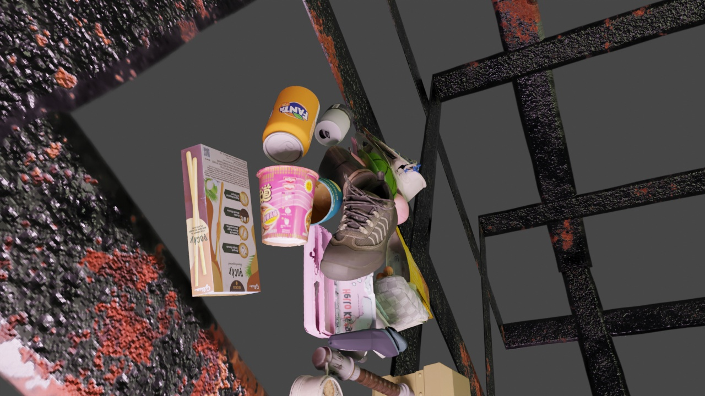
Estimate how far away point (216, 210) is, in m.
0.646
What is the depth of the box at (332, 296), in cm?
90.9
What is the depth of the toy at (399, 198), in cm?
112.4
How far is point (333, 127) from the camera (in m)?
1.052
